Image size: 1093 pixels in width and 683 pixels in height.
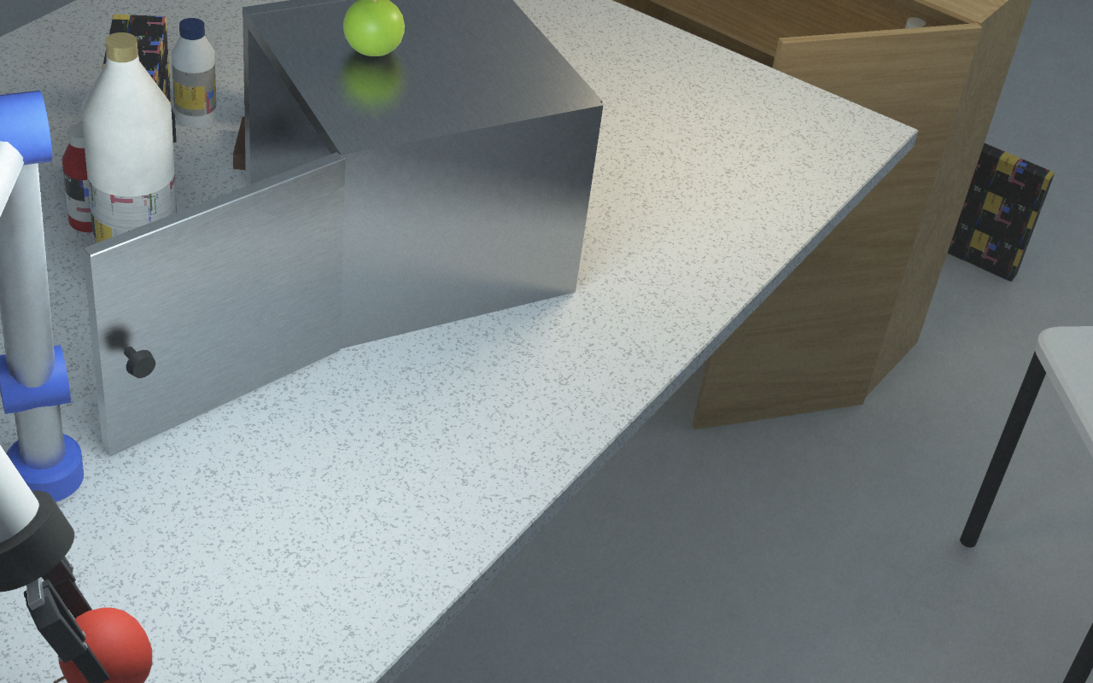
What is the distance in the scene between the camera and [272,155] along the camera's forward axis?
190.4 cm

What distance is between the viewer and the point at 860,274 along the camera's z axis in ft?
9.113

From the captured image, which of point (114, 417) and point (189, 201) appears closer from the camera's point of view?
point (114, 417)

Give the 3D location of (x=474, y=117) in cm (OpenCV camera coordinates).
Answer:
(-7.3, -22.8, 166.5)

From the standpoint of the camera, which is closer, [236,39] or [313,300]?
[313,300]

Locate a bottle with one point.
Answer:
(194,75)

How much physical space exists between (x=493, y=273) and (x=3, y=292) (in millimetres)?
587

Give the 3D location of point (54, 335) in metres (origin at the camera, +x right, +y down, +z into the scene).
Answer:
(-0.519, -0.007, 1.727)

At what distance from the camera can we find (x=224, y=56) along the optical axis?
2.168 meters

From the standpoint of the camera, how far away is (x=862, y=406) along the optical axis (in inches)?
118.54

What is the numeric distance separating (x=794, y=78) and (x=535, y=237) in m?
0.656

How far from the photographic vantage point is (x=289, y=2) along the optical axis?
179.8cm

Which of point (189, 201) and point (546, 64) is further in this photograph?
point (189, 201)

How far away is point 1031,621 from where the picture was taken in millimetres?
2659

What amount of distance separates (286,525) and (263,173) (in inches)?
20.44

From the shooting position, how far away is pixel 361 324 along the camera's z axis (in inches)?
68.86

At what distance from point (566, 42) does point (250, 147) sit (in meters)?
0.581

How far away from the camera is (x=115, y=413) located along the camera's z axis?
1.571 metres
